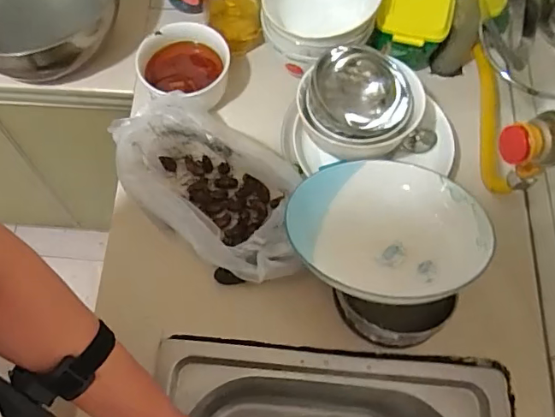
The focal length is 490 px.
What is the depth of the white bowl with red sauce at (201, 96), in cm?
69.2
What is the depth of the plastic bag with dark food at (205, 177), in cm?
61.0
